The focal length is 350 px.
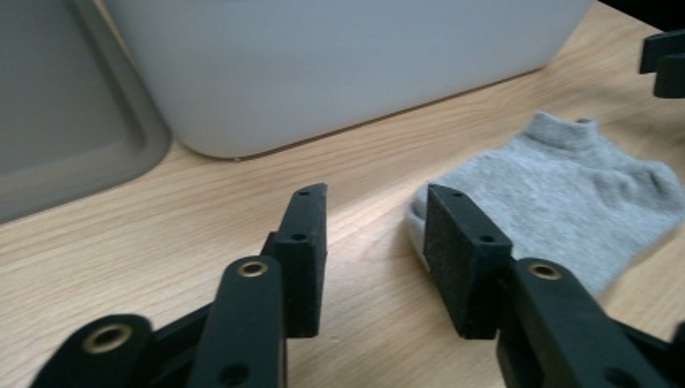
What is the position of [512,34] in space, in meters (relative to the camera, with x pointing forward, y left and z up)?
(0.210, -0.103, 0.097)

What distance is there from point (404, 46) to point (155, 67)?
0.106 metres

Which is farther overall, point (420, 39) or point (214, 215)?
point (420, 39)

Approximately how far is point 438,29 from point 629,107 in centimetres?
19.3

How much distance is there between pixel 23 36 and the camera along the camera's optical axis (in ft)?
0.635

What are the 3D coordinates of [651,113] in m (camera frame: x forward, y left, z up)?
(0.260, -0.231, 0.060)

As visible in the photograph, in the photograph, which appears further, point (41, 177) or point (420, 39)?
point (420, 39)

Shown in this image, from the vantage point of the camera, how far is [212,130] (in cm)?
14.4

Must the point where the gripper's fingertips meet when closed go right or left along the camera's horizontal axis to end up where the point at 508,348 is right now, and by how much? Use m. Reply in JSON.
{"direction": "right", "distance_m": 0.023}

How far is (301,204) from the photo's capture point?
9.2cm

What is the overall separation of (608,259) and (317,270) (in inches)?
5.45

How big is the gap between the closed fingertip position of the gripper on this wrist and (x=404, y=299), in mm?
39

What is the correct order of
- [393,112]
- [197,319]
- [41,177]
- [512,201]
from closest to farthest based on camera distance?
[197,319] < [41,177] < [512,201] < [393,112]

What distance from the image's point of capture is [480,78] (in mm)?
228

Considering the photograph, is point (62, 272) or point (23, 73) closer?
point (62, 272)

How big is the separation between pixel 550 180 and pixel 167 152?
0.607 ft

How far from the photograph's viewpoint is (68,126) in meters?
0.157

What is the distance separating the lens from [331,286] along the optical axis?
13.0cm

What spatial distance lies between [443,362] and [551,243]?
0.073 meters

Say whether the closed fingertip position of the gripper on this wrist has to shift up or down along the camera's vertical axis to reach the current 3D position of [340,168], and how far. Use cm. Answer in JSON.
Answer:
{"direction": "up", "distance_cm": 2.0}

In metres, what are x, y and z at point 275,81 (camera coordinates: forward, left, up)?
(0.138, 0.027, 0.045)

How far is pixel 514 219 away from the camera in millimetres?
159

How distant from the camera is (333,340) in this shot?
0.118 metres

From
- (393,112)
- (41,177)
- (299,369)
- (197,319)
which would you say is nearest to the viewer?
(197,319)

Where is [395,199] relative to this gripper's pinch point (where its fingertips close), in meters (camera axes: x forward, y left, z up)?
(0.050, -0.015, 0.005)

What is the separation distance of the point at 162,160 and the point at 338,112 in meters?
0.084

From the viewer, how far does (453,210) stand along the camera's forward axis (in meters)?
0.088
